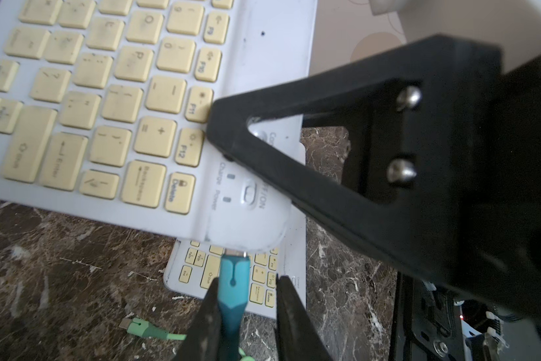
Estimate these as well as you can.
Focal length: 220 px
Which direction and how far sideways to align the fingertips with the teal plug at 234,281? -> 0.5 centimeters to the left.
